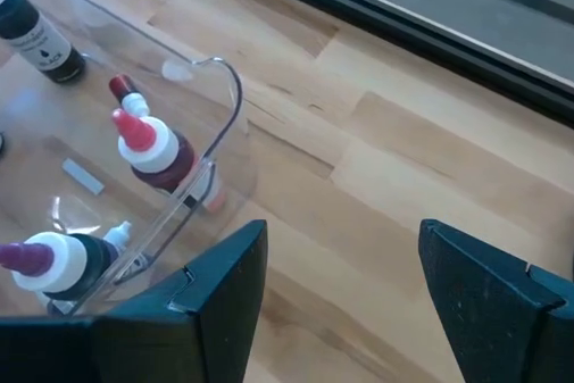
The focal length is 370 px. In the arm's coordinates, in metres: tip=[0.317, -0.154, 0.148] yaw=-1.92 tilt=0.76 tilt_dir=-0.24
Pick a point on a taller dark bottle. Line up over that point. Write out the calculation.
Taller dark bottle: at (3, 9)
Where the gripper would land: (356, 293)
Gap right in the picture ≈ -0.236 m
Gap up in the picture ≈ 0.179 m
Picture right, in the arm's axes = (cos(yaw), sin(yaw)) = (cos(-1.92), sin(-1.92)) = (-0.342, -0.940)
Picture up, in the arm's axes = (-sin(yaw), cos(yaw)) = (0.940, -0.342)
Move = gap right × picture right + gap up × picture up = -0.236 × (-0.342, -0.940) + 0.179 × (0.940, -0.342) = (0.249, 0.161) m
Target = tip + move = (0.317, -0.154) + (0.249, 0.161) = (0.566, 0.007) m
Distance to move = √(0.249² + 0.161²) = 0.297 m
Lined up before moving (within 0.02 m)? 0.297 ≥ 0.02, so no
